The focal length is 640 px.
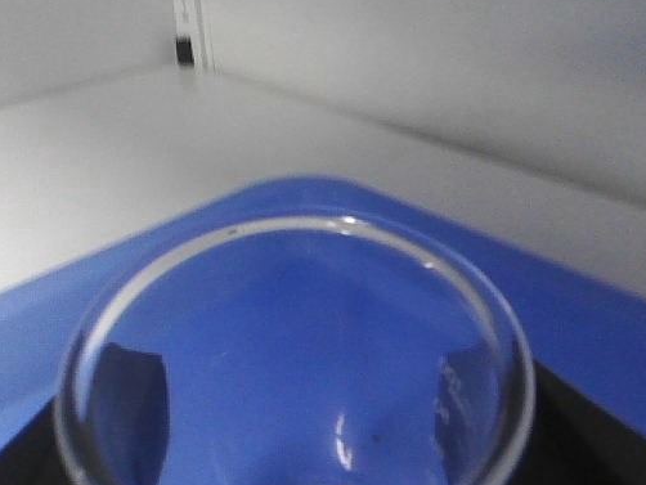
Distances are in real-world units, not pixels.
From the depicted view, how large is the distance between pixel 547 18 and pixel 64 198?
29.7cm

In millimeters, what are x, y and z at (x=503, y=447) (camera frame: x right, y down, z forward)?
(22, 25, 79)

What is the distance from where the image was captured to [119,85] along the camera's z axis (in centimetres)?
56.9

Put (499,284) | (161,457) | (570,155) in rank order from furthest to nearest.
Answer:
(570,155), (499,284), (161,457)

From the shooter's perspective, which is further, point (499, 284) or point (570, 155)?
point (570, 155)

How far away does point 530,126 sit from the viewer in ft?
1.20

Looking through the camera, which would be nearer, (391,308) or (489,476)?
(489,476)

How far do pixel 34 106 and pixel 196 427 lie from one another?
49.2 centimetres

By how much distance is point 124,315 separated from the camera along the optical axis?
9.7 cm

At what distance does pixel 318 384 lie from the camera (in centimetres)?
13.1

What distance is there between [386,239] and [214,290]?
0.100 feet

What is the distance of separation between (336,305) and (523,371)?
1.65 inches

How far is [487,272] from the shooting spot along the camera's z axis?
240 mm

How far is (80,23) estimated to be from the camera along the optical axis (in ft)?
1.70

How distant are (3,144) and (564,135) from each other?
1.255 ft

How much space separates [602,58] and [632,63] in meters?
0.01

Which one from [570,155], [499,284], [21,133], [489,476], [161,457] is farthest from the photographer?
[21,133]

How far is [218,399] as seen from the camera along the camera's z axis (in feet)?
0.38

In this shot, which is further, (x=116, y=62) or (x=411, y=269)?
(x=116, y=62)

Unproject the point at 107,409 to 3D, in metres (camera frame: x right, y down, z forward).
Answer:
(-0.029, 0.023, 0.086)

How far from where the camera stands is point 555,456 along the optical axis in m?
0.08

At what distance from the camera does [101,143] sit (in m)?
0.47

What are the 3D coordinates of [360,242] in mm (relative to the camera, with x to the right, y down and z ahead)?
(6, 0, 108)
